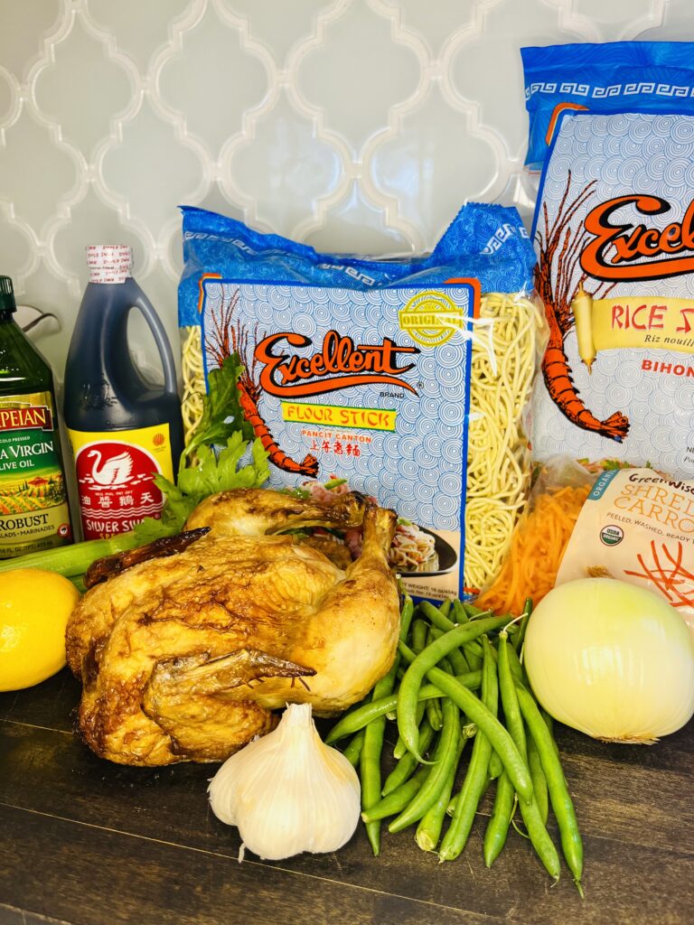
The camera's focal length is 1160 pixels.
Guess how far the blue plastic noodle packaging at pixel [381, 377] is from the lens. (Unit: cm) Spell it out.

seventy-two centimetres

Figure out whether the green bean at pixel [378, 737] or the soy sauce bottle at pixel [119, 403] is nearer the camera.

the green bean

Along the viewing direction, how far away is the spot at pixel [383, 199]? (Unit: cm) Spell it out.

seventy-eight centimetres

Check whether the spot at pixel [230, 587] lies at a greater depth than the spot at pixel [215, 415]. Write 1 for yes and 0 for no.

0

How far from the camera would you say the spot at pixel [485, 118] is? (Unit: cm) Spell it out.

seventy-four centimetres

